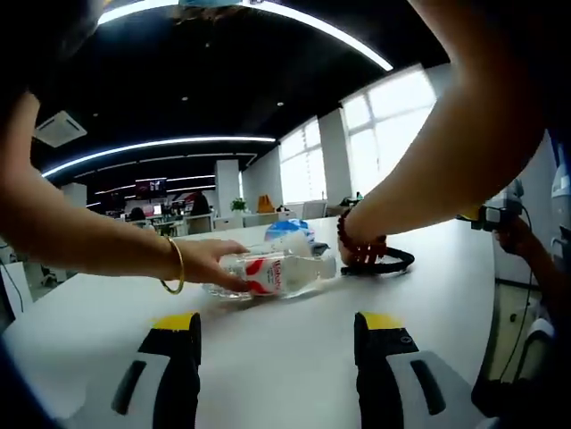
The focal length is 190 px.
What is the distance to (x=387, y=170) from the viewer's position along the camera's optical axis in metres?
2.445

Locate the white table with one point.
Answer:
(447, 286)

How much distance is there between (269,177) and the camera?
5776mm

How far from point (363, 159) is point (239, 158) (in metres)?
4.457

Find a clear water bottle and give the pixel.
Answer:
[272,273]

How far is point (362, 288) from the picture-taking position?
0.231 metres

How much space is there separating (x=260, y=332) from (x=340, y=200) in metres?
3.578

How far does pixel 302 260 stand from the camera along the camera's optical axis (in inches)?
9.52

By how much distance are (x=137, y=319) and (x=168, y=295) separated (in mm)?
79

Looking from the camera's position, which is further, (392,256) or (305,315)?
(392,256)

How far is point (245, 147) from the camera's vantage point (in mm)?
5498

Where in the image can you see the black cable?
[393, 261]

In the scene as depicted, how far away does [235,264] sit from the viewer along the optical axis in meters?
0.234

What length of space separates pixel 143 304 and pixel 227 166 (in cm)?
620.8

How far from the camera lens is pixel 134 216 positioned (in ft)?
7.341

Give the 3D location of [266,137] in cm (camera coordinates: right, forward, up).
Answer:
(-47.0, 491.4, 250.4)

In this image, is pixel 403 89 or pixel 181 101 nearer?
pixel 403 89

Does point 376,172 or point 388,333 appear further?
point 376,172

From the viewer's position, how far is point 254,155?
19.820 feet

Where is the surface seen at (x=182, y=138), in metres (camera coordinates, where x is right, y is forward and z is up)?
(-2.384, 3.693, 2.067)
